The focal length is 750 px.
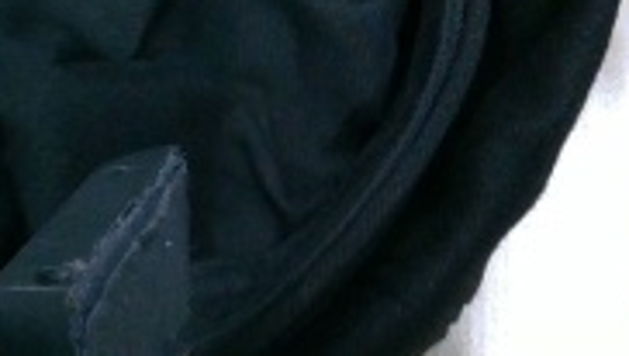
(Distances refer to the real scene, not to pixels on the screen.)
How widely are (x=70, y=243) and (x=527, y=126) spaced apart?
0.279 ft

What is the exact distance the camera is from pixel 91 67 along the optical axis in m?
0.153

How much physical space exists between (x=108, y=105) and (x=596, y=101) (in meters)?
0.114

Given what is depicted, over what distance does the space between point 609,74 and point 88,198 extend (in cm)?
14.1

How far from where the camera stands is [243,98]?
15.0 cm

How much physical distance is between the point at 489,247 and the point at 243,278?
44 mm

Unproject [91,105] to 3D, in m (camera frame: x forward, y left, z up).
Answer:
(0.143, 0.041, 0.014)

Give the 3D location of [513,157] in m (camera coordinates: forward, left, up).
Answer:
(0.131, -0.035, 0.004)

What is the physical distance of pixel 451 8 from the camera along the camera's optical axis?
0.141 m

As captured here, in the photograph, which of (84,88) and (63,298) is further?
(84,88)

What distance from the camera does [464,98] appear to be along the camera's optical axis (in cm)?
13.8

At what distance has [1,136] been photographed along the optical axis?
0.150 metres

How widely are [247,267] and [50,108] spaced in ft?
0.159

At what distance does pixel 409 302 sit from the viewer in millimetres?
129

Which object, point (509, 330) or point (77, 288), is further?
point (509, 330)

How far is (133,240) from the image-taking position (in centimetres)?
8.2

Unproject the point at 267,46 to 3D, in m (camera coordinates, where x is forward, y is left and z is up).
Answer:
(0.155, 0.009, 0.027)

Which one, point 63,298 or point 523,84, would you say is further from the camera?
point 523,84

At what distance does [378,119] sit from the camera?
152 millimetres

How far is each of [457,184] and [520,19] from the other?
0.118 ft

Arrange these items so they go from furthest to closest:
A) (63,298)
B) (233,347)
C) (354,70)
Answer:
(354,70)
(233,347)
(63,298)

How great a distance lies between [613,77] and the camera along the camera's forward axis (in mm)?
182

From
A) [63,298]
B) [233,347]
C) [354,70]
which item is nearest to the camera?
[63,298]
